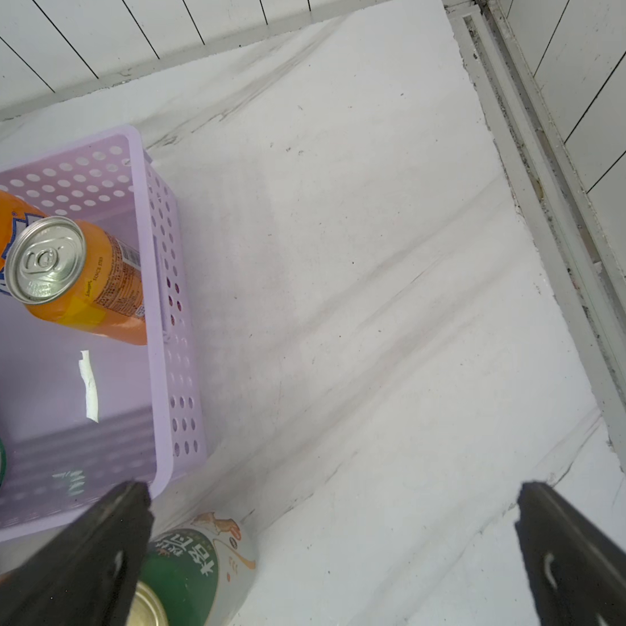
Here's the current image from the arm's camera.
### By how much should the gripper move forward to bring its tips level with the basket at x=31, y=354? In inches, please.
8.5 inches

### Is the basket left or right of the robot hand?
Left

